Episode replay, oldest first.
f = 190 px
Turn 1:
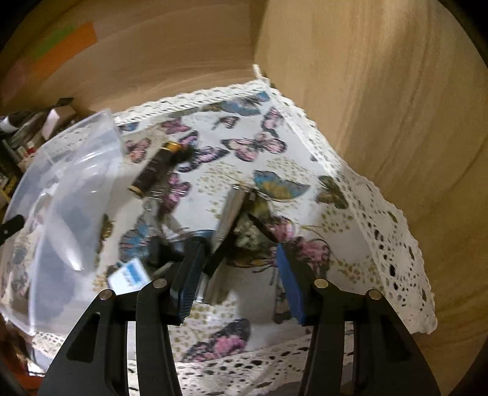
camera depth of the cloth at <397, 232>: 9.1 cm.
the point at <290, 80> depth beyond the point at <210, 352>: 10.5 cm.
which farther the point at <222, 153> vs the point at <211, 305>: The point at <222, 153>.
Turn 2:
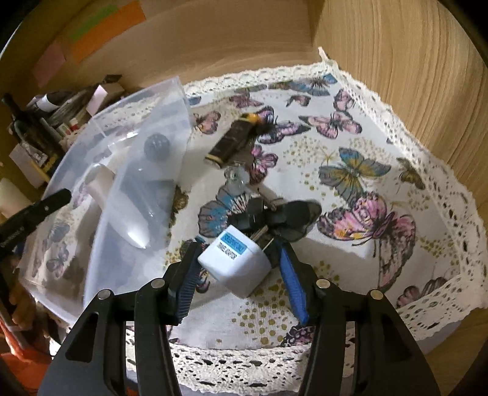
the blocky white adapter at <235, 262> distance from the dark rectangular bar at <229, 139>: 13.4 cm.
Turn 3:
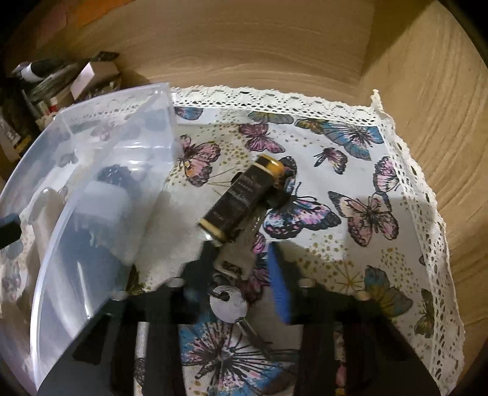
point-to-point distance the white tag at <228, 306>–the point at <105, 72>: 37.5 cm.
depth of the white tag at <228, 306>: 9.9 cm.
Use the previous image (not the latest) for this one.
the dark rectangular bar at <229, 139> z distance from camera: 18.7 cm.
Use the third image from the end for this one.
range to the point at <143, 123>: 27.8 cm.
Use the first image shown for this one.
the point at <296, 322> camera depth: 10.4 cm.
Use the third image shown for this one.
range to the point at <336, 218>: 13.5 cm.
